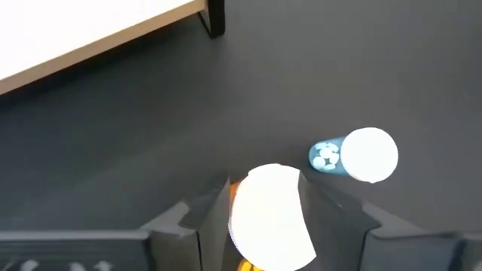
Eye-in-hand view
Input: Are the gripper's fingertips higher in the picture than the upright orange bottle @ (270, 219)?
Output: Yes.
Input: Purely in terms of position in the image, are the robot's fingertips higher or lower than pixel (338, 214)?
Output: In the image, the robot's fingertips appear higher than pixel (338, 214).
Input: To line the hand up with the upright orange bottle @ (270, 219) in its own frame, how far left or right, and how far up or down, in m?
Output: You'd move 0.004 meters right and 0.029 meters down.
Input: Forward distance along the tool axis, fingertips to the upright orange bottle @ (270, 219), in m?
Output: Around 0.009 meters forward.
